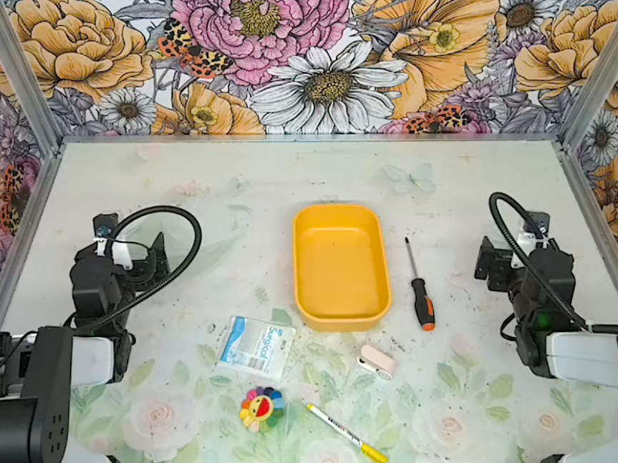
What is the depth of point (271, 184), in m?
1.156
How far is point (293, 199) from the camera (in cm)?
113.5
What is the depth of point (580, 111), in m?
1.204
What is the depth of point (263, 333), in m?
0.927
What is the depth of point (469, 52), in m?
1.106
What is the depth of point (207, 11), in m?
1.036
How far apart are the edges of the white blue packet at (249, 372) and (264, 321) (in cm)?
8.7
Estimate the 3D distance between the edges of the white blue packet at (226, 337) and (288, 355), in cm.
10.9
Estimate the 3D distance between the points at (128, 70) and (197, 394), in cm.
66.3
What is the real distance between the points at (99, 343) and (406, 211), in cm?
66.0
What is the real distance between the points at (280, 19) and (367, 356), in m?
0.638
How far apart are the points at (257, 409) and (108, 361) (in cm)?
26.9
